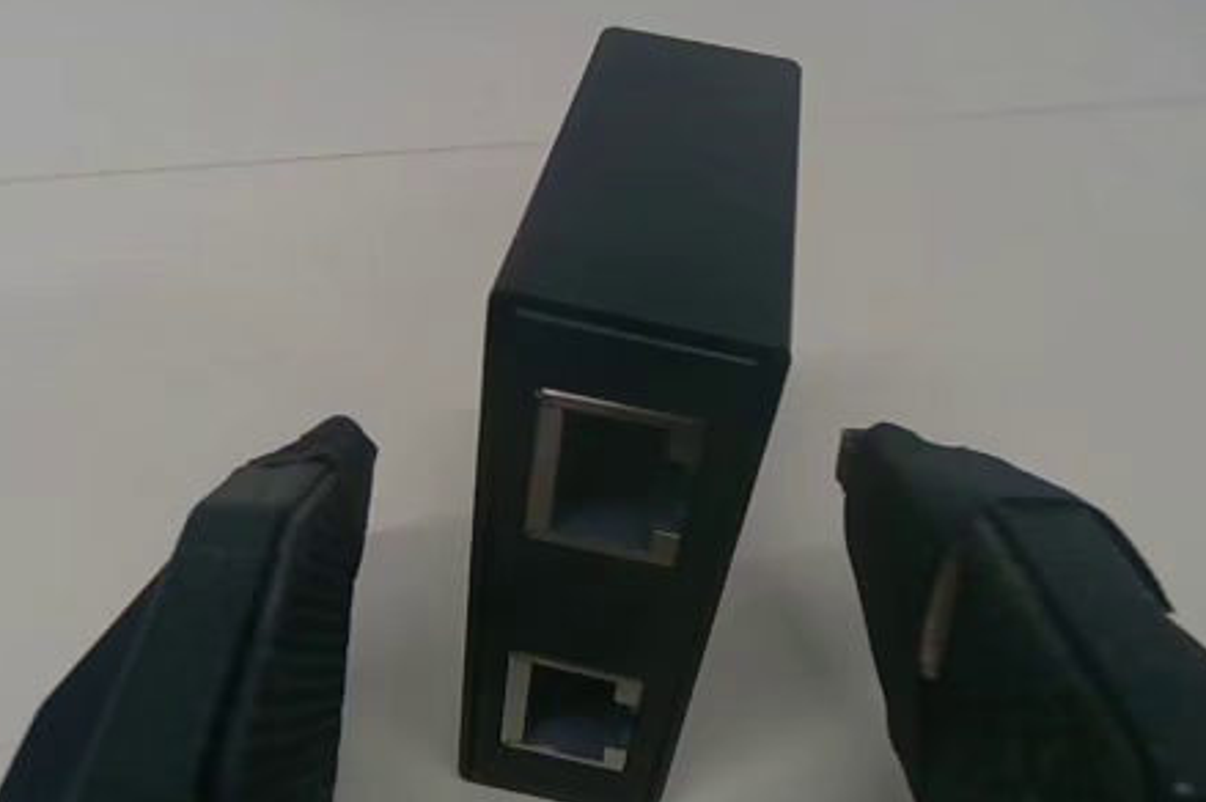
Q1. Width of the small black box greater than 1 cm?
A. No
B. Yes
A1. B.

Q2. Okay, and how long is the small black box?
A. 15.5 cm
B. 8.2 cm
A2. B.

